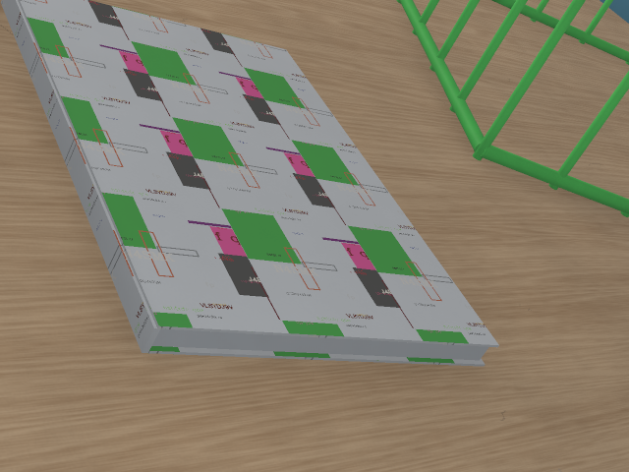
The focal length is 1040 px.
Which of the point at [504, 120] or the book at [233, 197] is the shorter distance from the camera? book at [233, 197]
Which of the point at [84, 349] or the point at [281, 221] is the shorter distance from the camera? point at [84, 349]
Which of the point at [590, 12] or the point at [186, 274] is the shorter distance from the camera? point at [186, 274]
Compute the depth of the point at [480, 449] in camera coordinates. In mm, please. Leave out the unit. 333
